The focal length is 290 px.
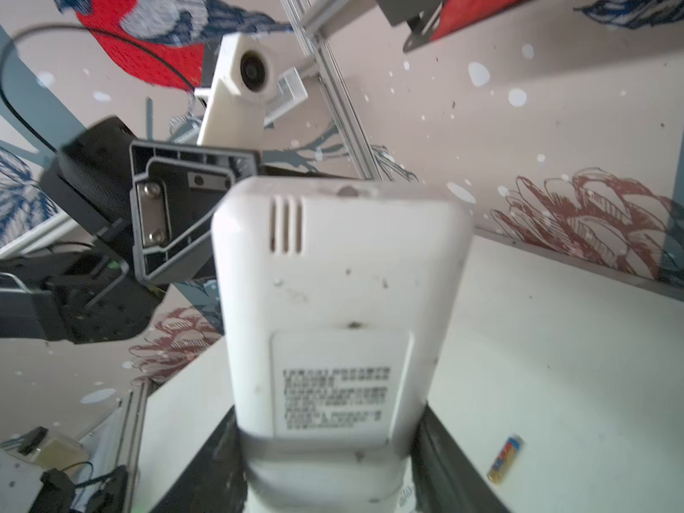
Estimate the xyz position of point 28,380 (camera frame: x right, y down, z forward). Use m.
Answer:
(-0.649, 0.239, 0.569)

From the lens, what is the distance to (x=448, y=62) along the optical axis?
42.5 centimetres

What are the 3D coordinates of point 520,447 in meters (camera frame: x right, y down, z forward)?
(0.172, 0.173, 0.289)

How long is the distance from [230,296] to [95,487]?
696 millimetres

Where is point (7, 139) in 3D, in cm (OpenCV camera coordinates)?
(-56.7, -18.6, 45.9)

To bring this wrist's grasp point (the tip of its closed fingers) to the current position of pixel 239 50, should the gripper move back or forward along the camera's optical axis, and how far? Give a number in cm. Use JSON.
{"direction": "forward", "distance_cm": 7.8}

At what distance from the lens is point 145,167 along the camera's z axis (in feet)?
0.441

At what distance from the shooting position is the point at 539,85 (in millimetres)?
350

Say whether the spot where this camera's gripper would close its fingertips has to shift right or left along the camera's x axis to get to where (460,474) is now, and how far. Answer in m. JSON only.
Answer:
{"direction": "right", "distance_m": 0.031}

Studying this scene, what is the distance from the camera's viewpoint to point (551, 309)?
374mm

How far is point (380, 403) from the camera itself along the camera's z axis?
0.246ft

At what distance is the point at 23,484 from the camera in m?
0.332

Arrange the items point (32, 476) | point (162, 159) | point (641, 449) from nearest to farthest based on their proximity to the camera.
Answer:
point (162, 159)
point (641, 449)
point (32, 476)

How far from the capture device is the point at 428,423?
0.083 meters

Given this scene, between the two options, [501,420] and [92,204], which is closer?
[92,204]

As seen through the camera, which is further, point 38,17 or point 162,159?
point 38,17

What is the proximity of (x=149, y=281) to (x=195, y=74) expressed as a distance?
582 mm

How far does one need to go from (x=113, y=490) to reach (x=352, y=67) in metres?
0.838

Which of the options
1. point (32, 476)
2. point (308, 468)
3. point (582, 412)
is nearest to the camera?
point (308, 468)

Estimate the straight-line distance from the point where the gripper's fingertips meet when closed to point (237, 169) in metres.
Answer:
0.090

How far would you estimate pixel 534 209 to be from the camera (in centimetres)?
45.2

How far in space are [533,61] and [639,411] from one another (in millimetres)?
352

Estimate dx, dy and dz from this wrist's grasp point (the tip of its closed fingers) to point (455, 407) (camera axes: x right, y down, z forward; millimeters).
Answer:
(135, 114, 246)

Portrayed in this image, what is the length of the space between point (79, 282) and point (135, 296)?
0.041 meters

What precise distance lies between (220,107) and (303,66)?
0.513m

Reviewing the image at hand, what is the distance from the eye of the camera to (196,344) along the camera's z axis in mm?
710

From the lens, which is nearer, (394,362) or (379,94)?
(394,362)
